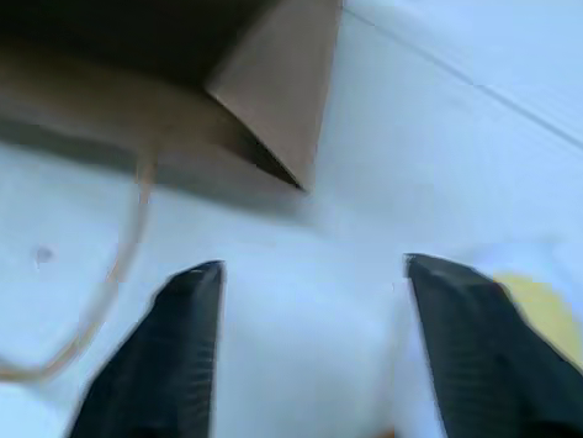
Prompt: depth check: point <577, 385> beyond point <56, 193>?
Response: No

Prompt: What depth would a depth sensor at the camera report for point <62, 172>?
Response: Close to 201 mm.

Prompt: Work out whether point <429, 94> or point <36, 284> is the more distant one.
Response: Point <429, 94> sits farther back.

Prompt: Depth to point <436, 41>, please.
Response: Point <436, 41> sits about 281 mm away.

Prompt: How far into the scene is point <473, 122>, counting from the camera?
Response: Estimated at 253 mm.

